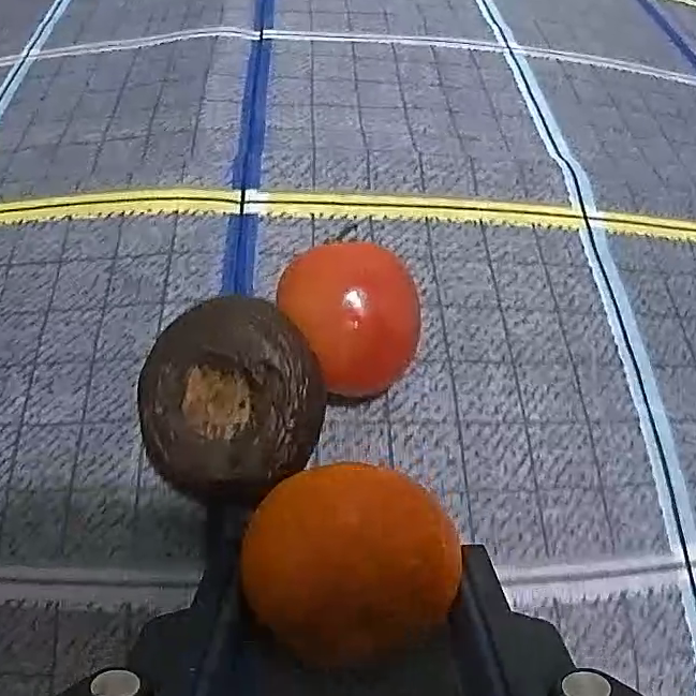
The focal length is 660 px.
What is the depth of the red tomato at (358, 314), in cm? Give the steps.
True span: about 3.3 cm
Opposite edges: (319, 246), (397, 380)
Span in pixels = sqrt((397 - 319)^2 + (380 - 246)^2) = 155 px
Distance from the camera = focal length * true span / span in pixels = 660 * 3.3 / 155 = 14.1 cm
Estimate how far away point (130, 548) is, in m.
0.13
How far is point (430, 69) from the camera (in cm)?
23.1
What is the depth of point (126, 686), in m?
0.07
